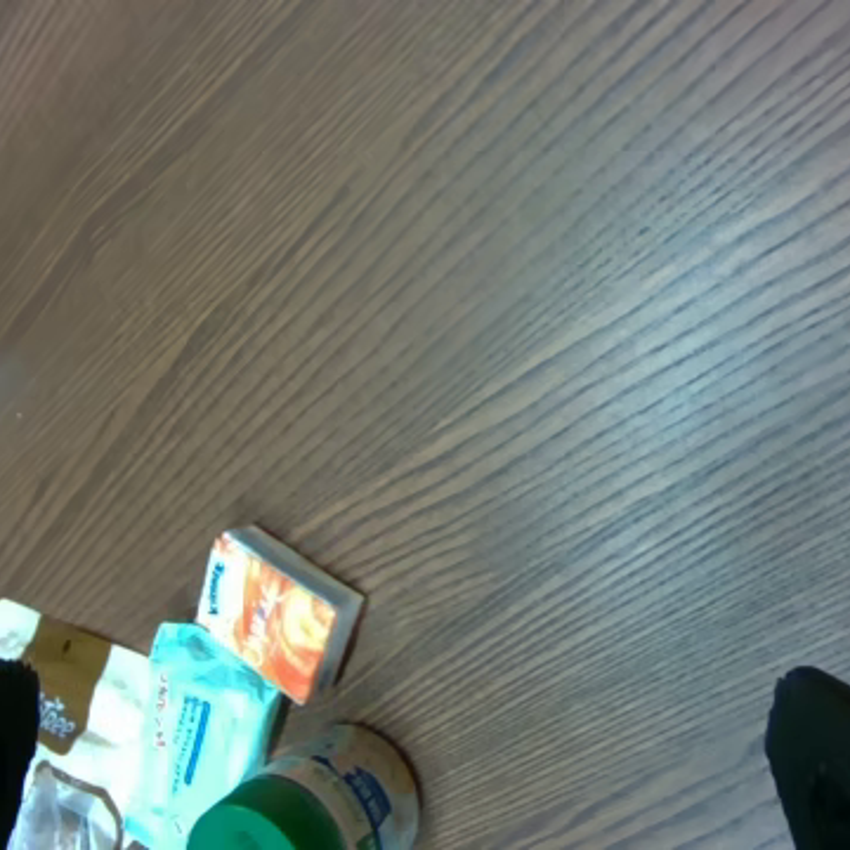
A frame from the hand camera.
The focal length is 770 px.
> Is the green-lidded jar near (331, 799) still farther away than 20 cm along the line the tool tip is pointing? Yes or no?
no
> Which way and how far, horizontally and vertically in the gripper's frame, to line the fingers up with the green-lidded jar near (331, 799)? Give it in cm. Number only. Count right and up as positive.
-3.1, -19.7
